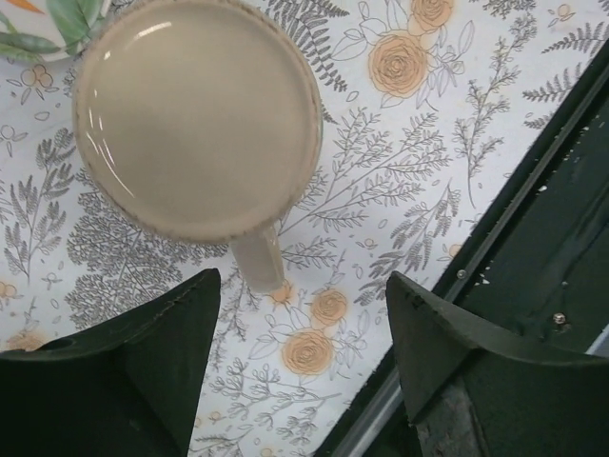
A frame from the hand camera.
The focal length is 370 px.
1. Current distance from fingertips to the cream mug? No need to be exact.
3 in.
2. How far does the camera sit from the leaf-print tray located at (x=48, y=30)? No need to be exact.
9 in.
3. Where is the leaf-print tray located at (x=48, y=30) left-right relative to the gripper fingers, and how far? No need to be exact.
Left: 6 in.
